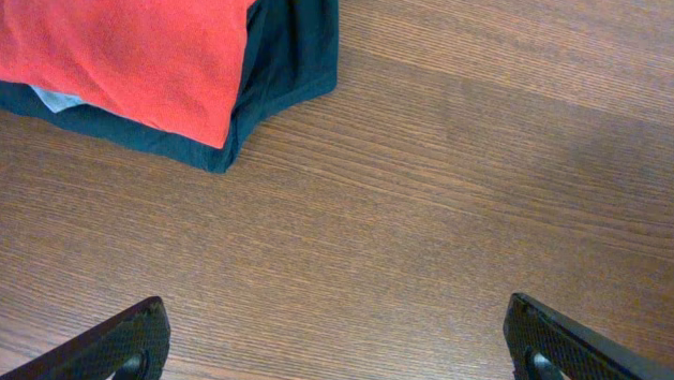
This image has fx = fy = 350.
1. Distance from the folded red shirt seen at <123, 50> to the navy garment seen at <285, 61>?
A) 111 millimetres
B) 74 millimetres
A) 111 millimetres
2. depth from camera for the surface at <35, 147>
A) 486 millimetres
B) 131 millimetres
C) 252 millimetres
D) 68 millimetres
C) 252 millimetres
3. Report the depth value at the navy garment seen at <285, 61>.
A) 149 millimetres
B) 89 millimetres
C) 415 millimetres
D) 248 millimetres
D) 248 millimetres
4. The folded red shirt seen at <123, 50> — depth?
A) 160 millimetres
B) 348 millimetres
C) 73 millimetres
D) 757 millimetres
A) 160 millimetres
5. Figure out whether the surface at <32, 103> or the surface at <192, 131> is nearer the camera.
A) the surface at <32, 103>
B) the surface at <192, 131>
B) the surface at <192, 131>
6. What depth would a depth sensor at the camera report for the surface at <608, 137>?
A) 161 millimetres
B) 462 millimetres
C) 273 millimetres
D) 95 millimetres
C) 273 millimetres
